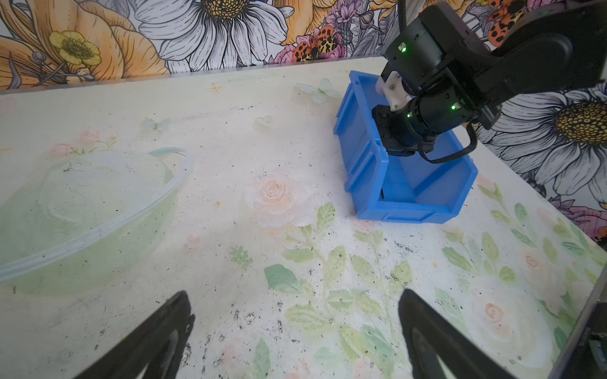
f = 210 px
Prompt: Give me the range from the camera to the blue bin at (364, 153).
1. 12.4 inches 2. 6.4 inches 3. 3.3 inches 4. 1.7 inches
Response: 1.

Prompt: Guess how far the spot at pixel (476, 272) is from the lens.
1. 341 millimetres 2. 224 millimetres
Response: 1.

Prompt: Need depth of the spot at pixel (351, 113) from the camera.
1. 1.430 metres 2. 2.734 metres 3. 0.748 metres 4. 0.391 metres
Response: 4.

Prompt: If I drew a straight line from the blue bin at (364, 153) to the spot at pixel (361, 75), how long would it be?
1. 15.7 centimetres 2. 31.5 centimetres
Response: 1.

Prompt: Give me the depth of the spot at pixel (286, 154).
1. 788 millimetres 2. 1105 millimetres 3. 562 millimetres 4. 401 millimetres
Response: 4.

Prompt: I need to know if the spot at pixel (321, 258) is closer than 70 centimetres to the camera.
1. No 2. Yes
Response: 2.

